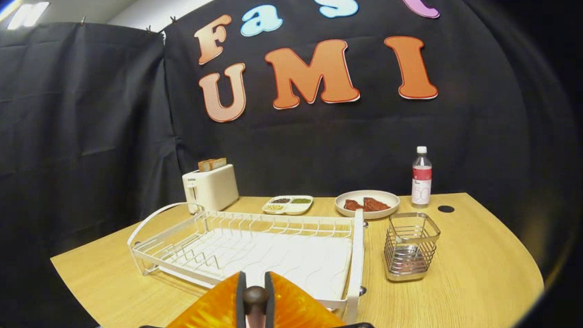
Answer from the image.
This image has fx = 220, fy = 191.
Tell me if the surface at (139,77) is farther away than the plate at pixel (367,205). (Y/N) Y
